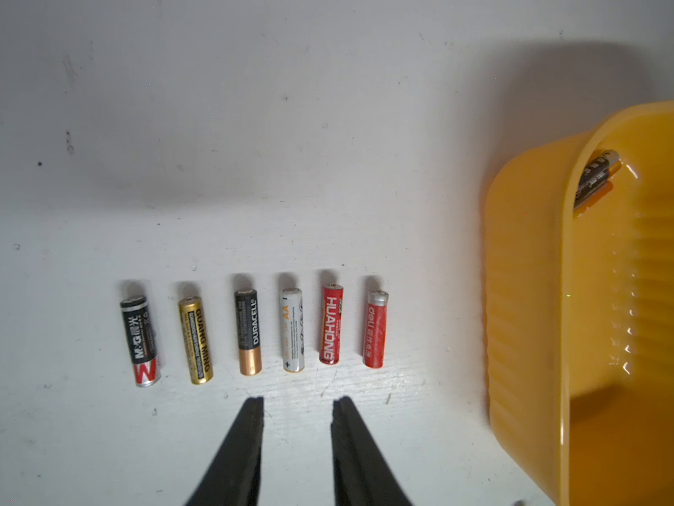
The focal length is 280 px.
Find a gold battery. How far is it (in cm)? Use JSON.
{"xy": [190, 306], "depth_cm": 16.3}
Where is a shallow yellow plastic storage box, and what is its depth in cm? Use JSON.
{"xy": [597, 281], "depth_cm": 22.7}
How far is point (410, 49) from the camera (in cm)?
18.2
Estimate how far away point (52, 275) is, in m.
0.159
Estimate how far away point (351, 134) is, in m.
0.181
